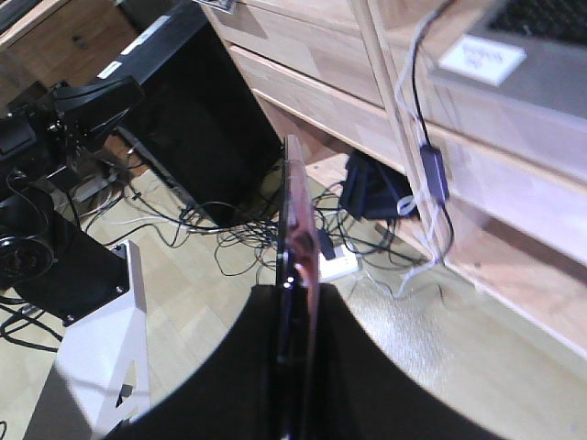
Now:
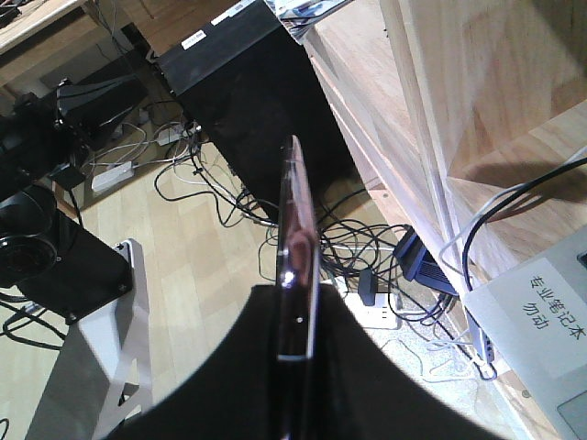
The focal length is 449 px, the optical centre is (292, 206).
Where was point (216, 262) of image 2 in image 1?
[176, 279]
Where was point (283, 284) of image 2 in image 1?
moved
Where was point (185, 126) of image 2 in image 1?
[103, 175]
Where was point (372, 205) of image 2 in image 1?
hidden
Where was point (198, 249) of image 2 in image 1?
[153, 275]
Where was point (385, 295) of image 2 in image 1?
[342, 246]
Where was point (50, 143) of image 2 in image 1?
moved
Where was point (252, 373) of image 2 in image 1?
on the gripper
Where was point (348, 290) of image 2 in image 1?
hidden
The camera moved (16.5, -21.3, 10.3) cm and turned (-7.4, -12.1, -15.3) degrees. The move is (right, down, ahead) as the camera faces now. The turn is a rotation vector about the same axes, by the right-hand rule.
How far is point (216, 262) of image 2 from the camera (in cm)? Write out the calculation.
Same point in image 1: (176, 279)
Lens distortion: small
Without the rotation = (176, 279) rotated by (7.4, 12.1, 15.3) degrees = (266, 200)
Shift in y = 200 − 262 = -62 px
Pixels from centre = 200 − 206 = -6 px
Depth = (focal length × move down − pixels from centre × move ahead) ÷ shift = (449 × (-21.3) − (-6) × 10.3) ÷ (-62) = (-9563.7 − (-61.8)) ÷ (-62) = -9501.9 ÷ (-62) = 153.3 cm
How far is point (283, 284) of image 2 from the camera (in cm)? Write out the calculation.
Same point in image 1: it moved, so can't triangulate
Depth by eye ≈ 9.1 cm
